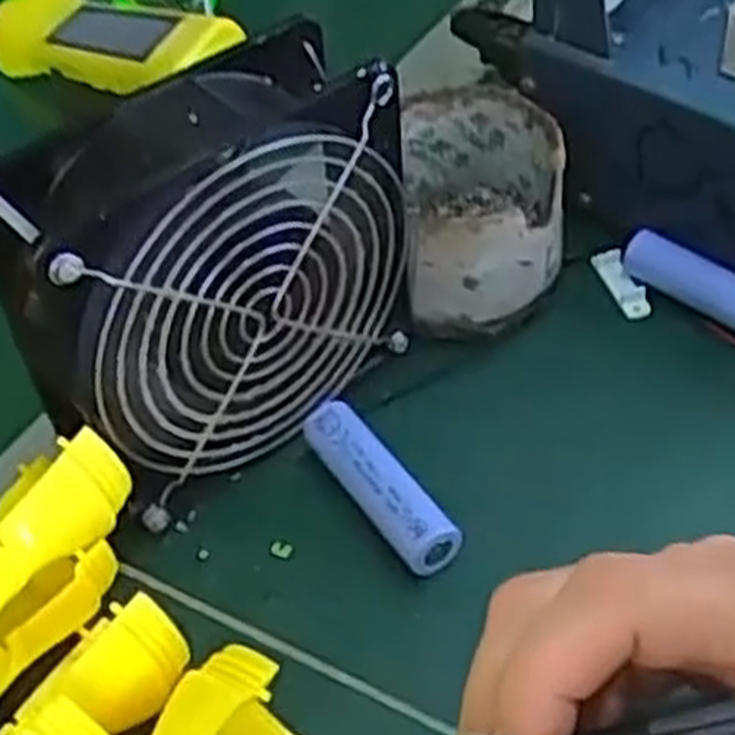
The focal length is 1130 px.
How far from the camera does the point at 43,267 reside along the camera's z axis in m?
0.277

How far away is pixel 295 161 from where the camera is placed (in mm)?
311

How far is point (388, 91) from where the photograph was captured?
32.1cm

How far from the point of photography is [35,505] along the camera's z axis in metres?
0.302

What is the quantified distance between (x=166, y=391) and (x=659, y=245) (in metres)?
0.191

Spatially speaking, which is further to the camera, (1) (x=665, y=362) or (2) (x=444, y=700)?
(1) (x=665, y=362)

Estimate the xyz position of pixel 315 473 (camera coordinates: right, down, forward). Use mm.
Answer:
(-17, 34, 366)

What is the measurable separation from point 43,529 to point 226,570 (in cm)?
6.6

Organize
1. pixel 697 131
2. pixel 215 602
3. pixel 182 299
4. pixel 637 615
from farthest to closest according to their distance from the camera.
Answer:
pixel 697 131, pixel 215 602, pixel 182 299, pixel 637 615

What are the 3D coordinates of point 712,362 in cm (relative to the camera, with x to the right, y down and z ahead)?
(12.3, -0.2, 39.5)

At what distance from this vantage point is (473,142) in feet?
1.428

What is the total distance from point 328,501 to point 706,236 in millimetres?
166

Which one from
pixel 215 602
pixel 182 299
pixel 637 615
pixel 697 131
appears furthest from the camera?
pixel 697 131

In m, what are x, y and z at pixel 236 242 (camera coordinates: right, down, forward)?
(-0.036, -0.035, 0.317)

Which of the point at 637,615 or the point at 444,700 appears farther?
the point at 444,700

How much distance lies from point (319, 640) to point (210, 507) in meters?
0.063

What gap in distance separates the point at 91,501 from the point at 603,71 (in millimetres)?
230

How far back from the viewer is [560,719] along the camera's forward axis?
0.694 ft

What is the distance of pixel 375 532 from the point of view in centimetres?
34.9

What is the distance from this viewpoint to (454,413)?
38.7cm

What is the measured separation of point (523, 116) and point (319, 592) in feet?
0.620

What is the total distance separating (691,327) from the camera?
403 millimetres

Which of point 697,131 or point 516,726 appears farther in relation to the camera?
point 697,131
